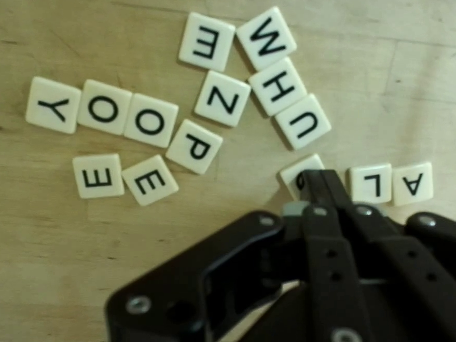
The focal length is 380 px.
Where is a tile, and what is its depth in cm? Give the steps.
Location: (53, 104)
Opposite edges: (29, 98), (77, 111)
Apparent size = √((77 - 29)² + (111 - 98)²) = 50 px
True size ≈ 1.9 cm
Distance from the camera = focal length × true size / apparent size = 380 × 1.9 / 50 = 14.4 cm
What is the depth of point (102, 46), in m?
0.149
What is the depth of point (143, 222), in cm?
17.4
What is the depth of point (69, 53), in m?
0.149
